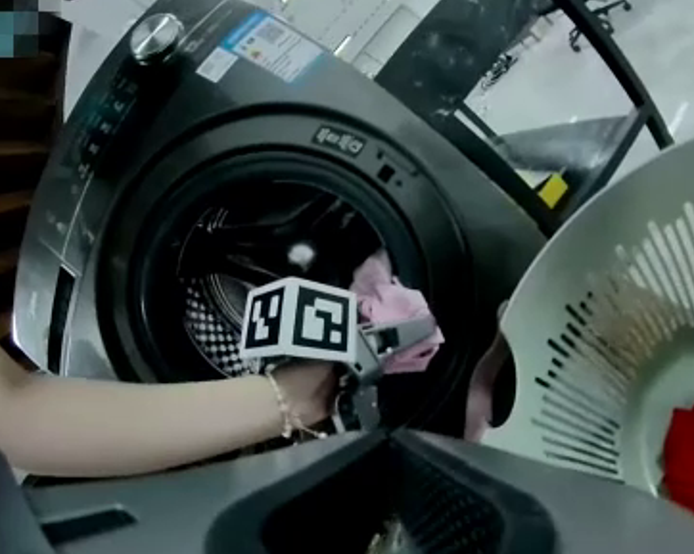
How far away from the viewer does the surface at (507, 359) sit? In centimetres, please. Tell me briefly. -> The surface at (507, 359) appears at a camera distance of 24.4 centimetres.
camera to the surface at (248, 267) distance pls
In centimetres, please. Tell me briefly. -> Relative to the camera, the surface at (248, 267) sits at a depth of 77.4 centimetres.
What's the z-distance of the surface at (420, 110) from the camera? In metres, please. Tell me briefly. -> The distance from the camera to the surface at (420, 110) is 0.449 metres.
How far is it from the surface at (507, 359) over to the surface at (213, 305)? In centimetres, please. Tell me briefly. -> The Euclidean distance from the surface at (507, 359) to the surface at (213, 305) measures 73.7 centimetres.
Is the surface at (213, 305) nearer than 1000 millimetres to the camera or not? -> yes
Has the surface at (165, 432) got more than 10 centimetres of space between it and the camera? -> yes
